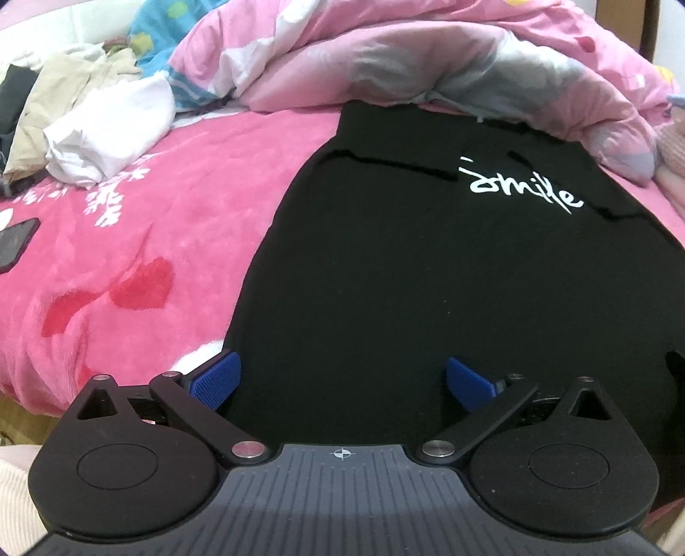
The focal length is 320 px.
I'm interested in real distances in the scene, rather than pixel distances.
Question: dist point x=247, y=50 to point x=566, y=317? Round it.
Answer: About 50 centimetres

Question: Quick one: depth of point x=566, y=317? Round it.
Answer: About 17 centimetres

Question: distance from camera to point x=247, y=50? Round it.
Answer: About 36 centimetres

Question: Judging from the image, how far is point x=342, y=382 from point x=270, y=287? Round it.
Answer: About 7 centimetres

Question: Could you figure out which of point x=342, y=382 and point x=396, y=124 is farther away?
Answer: Point x=396, y=124

